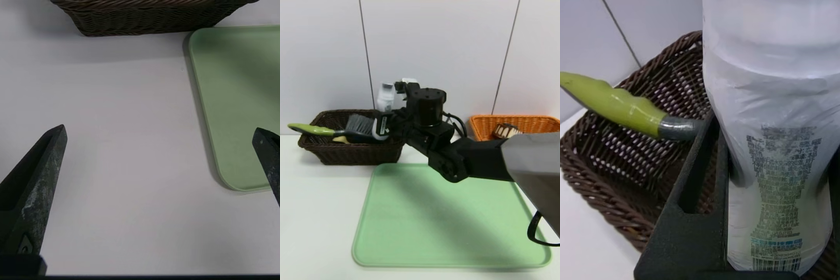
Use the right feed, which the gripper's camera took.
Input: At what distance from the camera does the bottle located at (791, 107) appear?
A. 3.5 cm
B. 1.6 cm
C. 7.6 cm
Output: C
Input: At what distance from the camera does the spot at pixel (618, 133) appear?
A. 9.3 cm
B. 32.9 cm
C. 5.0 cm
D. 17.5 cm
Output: B
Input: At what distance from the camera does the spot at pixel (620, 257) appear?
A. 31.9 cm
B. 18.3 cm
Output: A
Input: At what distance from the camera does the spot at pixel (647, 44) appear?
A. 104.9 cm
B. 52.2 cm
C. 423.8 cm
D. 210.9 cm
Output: B
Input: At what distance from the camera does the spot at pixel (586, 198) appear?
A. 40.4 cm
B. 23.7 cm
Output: B
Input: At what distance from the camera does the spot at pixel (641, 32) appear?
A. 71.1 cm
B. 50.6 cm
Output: B
